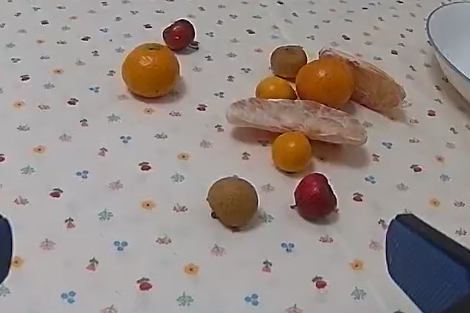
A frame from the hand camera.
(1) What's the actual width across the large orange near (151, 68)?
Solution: I'd put it at 4.0 centimetres.
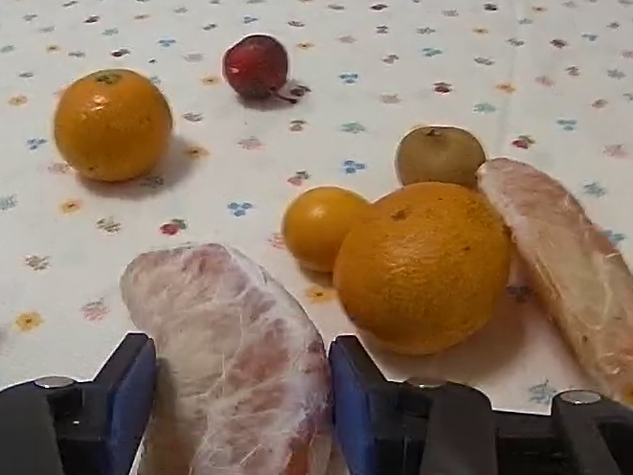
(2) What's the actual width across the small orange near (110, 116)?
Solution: I'd put it at 3.9 centimetres.
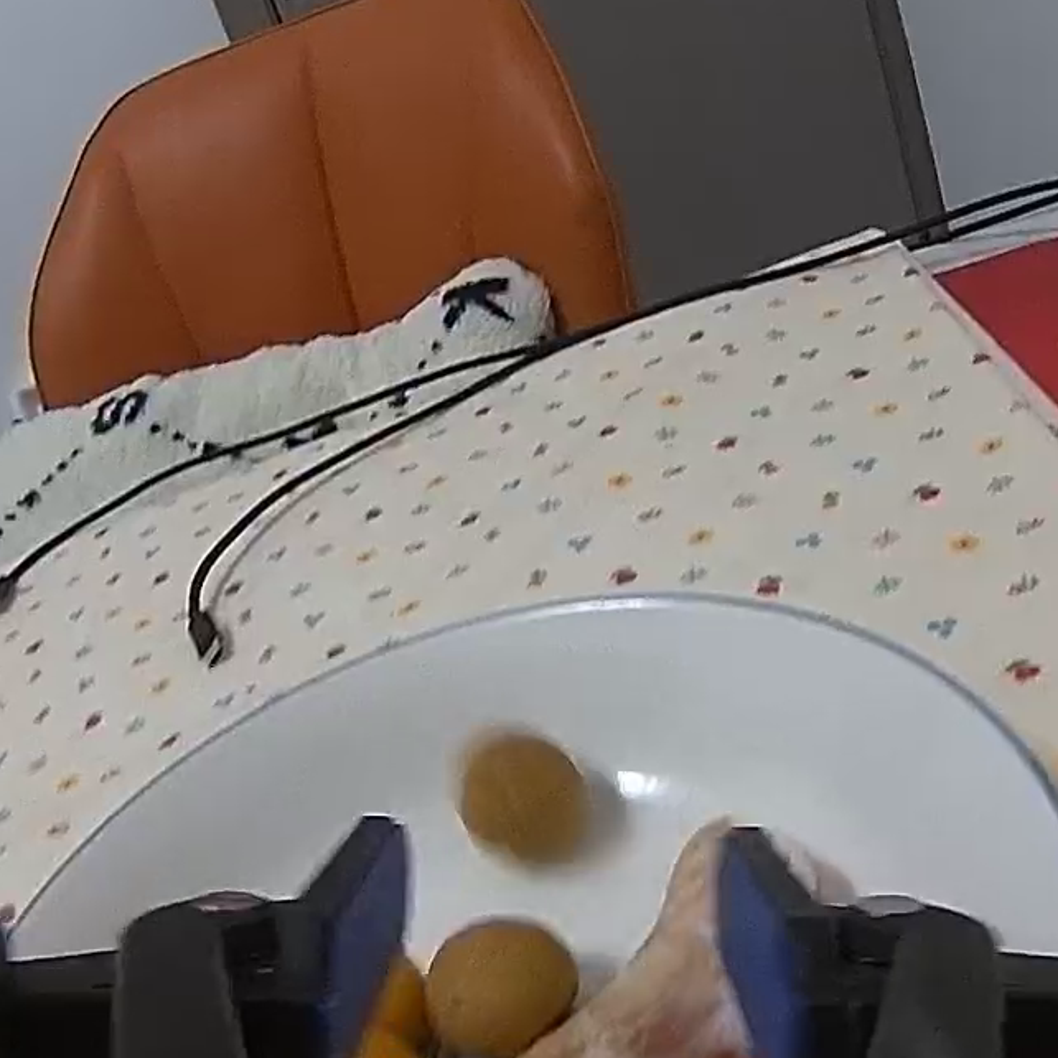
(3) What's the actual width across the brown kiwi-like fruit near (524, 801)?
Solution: I'd put it at 2.9 centimetres.
